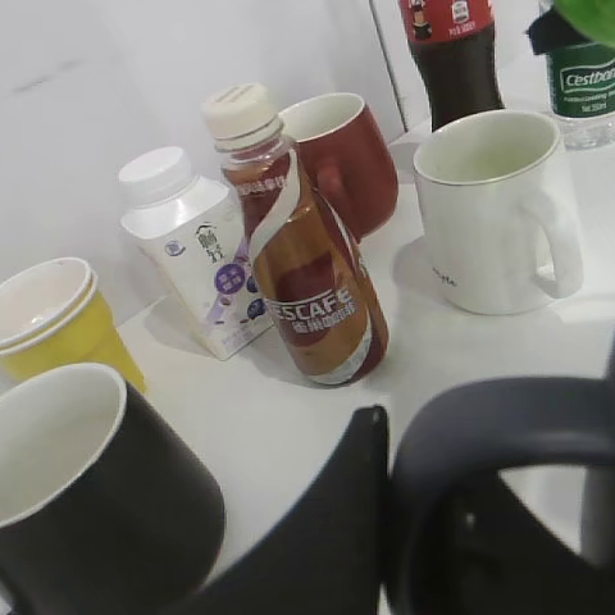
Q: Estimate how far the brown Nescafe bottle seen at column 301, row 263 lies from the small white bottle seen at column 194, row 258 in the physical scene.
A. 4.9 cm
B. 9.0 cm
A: B
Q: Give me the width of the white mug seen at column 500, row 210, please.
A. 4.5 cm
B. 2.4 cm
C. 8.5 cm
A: C
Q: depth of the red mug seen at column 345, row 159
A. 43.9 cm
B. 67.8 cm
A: A
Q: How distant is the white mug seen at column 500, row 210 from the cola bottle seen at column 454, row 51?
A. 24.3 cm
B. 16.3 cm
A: B
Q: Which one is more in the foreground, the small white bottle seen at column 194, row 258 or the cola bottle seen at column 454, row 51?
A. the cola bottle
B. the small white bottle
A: B
